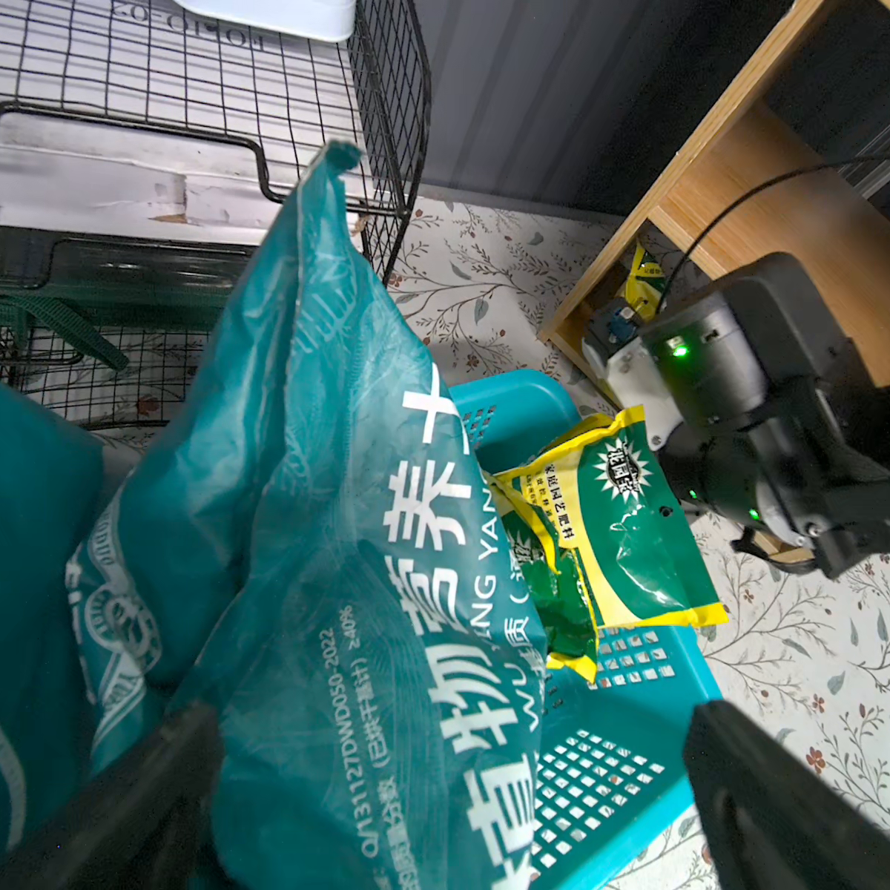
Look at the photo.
the teal bag near (291,477) distance to camera: 4.9 in
wrist-cam TCP alignment to the teal bag near (291,477): left: 1.5 in, up: 1.0 in
TCP to the teal basket near (612,783) along tool axis: 4.6 in
wrist-cam TCP alignment to the teal basket near (612,783): right: 3.9 in, down: 8.4 in
